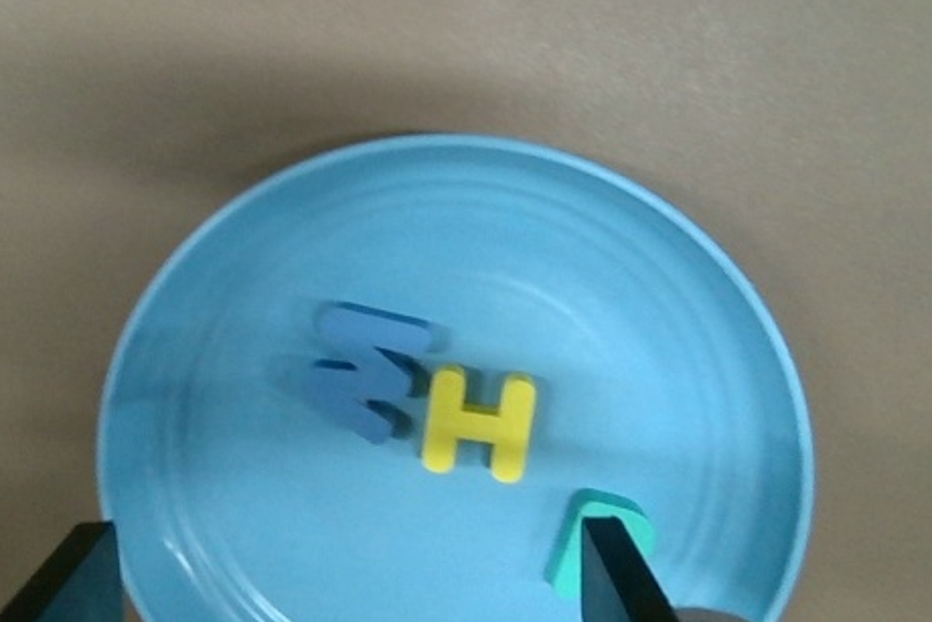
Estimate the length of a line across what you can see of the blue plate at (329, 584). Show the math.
True size ≈ 19.3 cm
Edges: (100, 431), (809, 431)
Size in the image = 809 - 100 = 709 px
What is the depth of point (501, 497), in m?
0.24
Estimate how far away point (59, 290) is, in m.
0.24
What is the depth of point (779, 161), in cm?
21.9
